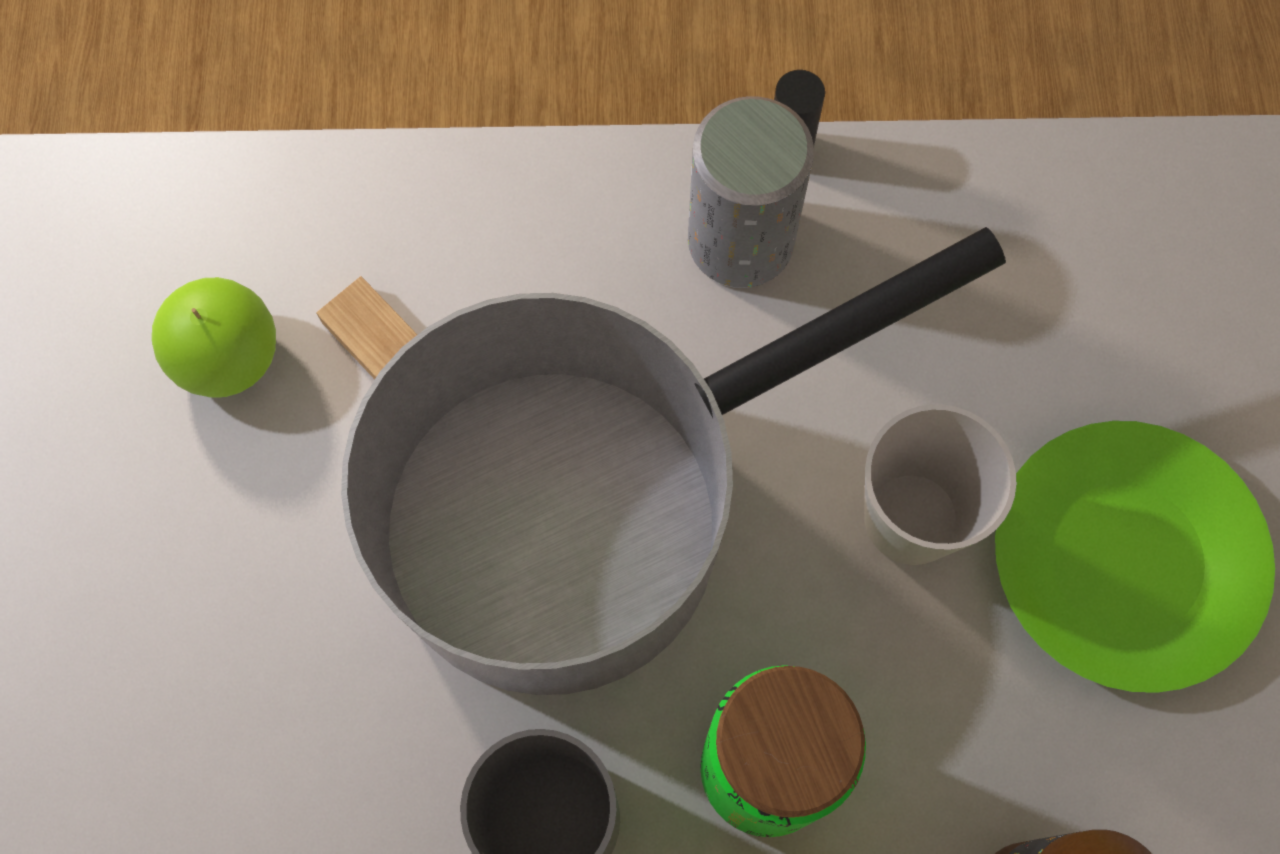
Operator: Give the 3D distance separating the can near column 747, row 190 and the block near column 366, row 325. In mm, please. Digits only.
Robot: 247
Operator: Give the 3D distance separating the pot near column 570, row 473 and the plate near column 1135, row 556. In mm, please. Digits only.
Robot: 330
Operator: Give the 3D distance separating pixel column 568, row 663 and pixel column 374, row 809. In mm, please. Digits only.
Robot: 172
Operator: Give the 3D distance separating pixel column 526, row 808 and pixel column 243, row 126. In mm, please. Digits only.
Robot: 1089
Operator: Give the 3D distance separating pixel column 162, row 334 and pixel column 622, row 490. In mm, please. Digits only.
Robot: 277
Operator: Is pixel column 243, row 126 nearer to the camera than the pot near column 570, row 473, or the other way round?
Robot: pot near column 570, row 473
